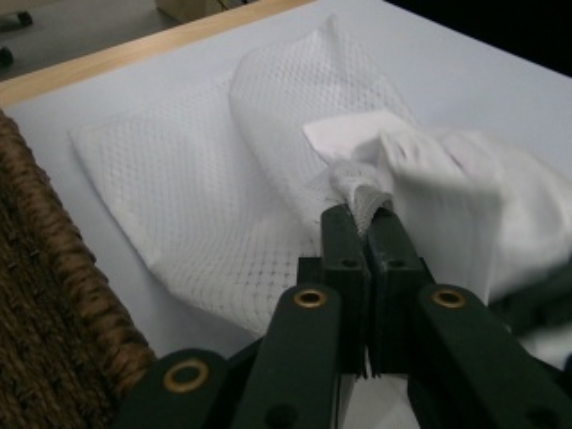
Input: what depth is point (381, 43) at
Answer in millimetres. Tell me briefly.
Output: About 417 mm.
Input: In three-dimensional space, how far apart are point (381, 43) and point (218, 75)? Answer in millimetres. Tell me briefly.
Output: roughly 182 mm
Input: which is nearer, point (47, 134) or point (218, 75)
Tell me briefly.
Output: It's point (47, 134).
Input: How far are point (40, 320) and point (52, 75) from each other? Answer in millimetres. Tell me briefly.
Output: approx 289 mm
